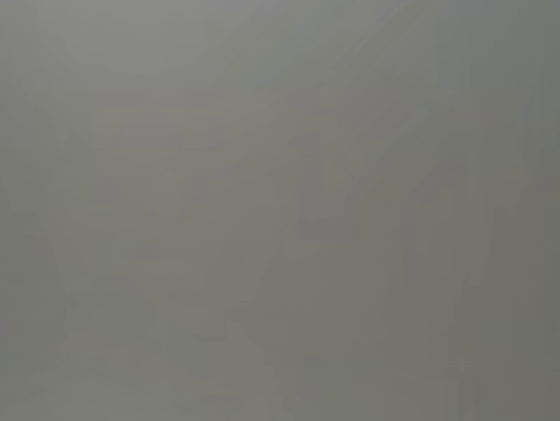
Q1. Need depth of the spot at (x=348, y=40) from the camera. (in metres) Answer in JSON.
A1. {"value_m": 0.483}

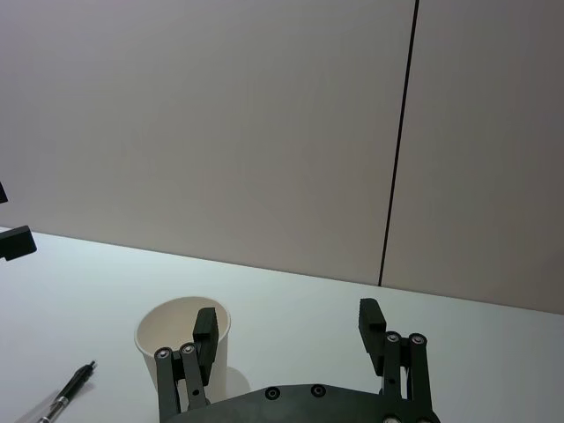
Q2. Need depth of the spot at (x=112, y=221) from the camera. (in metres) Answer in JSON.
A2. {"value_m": 0.691}

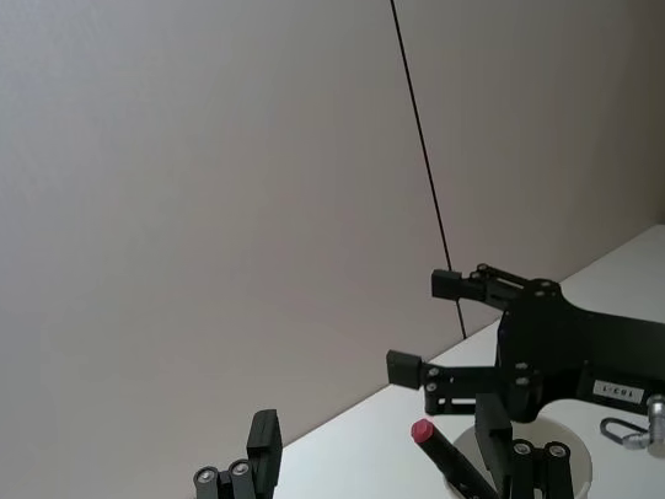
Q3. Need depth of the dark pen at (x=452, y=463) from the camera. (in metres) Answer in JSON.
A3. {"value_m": 0.274}

